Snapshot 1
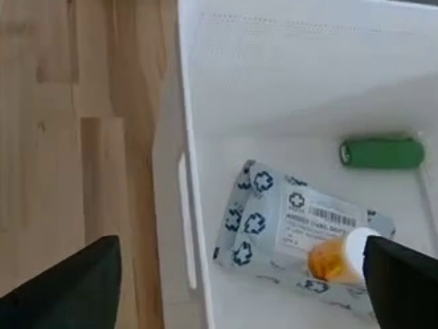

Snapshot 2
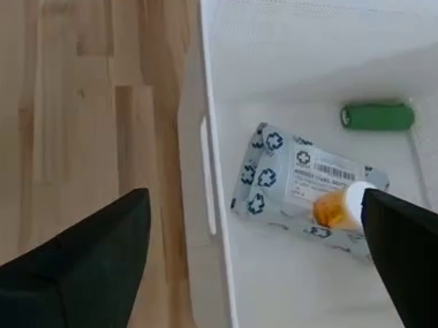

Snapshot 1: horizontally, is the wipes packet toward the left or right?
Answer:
right
